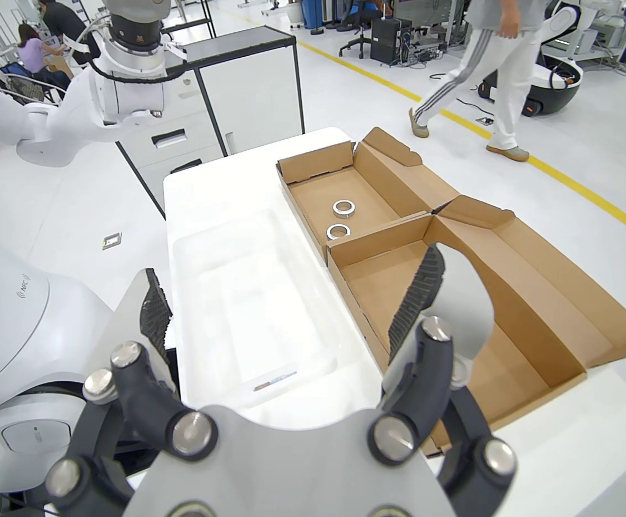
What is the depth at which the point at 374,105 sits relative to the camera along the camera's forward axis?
7.970ft

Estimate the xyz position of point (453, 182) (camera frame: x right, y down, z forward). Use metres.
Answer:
(0.888, -0.483, 1.716)

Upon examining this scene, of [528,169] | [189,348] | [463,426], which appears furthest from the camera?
[528,169]

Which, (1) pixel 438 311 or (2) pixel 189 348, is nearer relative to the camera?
(1) pixel 438 311

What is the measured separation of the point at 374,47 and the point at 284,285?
378.9cm

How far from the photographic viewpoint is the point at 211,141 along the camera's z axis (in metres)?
1.06

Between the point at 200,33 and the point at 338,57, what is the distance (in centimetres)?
181.7

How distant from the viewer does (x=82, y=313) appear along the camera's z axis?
1.301ft

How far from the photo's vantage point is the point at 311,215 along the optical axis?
62.5 centimetres

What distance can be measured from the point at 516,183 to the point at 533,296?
163.5cm

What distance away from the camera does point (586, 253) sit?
1.30m

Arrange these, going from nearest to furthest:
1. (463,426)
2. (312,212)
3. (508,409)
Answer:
(463,426), (508,409), (312,212)

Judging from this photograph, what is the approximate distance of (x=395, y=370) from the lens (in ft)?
0.28

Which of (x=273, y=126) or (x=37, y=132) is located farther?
(x=273, y=126)

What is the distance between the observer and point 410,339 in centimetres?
8.1

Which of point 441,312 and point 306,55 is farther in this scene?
point 306,55

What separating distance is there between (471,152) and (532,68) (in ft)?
1.88

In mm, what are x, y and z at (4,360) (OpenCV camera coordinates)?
(-387, 129, 293)

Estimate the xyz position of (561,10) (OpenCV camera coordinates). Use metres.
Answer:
(1.836, -1.803, 1.746)

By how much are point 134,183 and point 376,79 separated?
2606mm

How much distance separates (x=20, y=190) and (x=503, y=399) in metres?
3.58

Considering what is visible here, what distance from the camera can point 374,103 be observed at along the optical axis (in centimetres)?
245.8

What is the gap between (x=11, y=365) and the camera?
302mm
